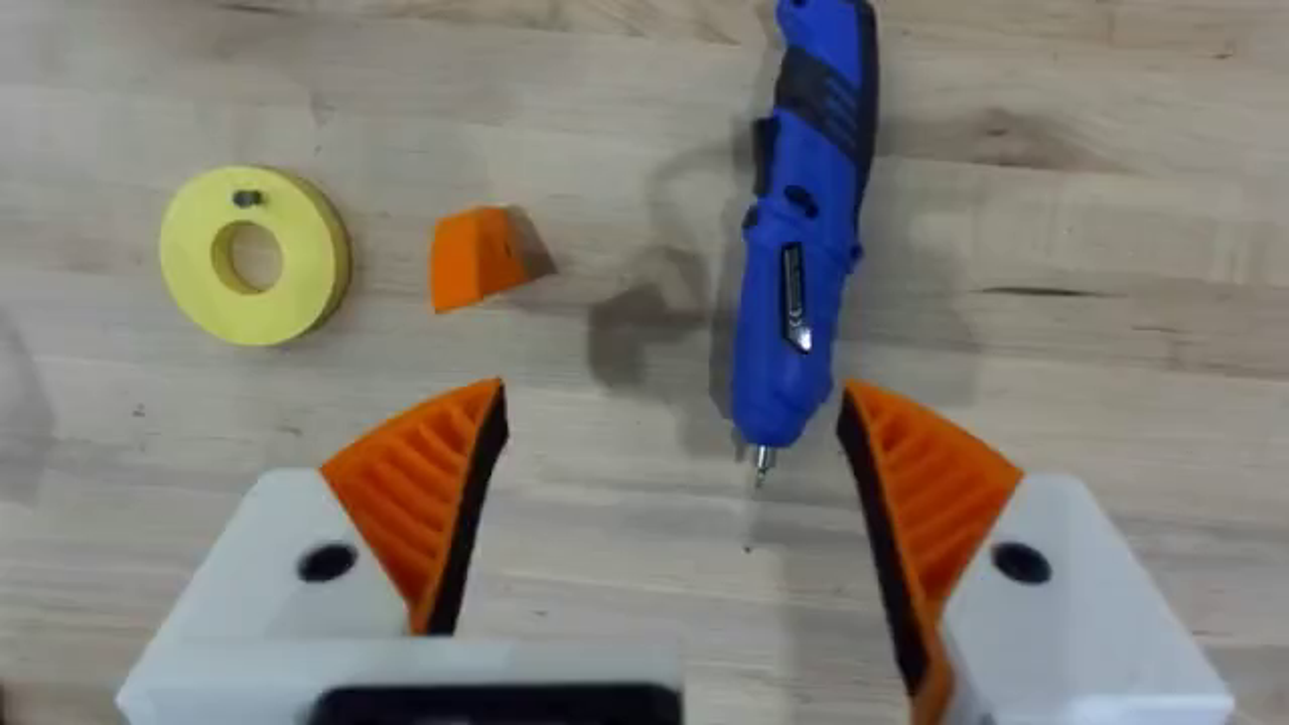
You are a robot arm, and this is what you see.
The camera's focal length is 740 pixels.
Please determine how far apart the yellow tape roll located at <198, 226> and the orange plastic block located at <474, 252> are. roughly 16.4 cm
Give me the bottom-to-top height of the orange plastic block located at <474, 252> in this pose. roughly 8.7 cm
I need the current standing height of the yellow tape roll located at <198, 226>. roughly 2.3 cm
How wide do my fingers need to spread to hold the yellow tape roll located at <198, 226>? roughly 9.3 cm
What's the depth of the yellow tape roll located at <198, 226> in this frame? roughly 36.4 cm
